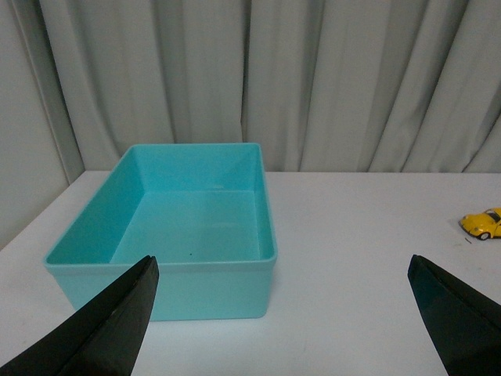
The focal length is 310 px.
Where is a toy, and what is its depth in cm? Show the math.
Position in the image: (482, 226)
Edges: (479, 214), (485, 240)
Size in the image = √((485 − 479)² + (240 − 214)²) = 27 px
Physical size ≈ 4.3 cm
Depth = focal length × physical size / size in the image = 310 × 4.3 / 27 = 49.4 cm
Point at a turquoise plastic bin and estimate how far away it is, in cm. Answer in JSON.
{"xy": [186, 205], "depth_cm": 58.5}
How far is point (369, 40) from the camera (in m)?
0.529
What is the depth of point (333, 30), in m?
0.519
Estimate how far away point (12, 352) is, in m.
0.335
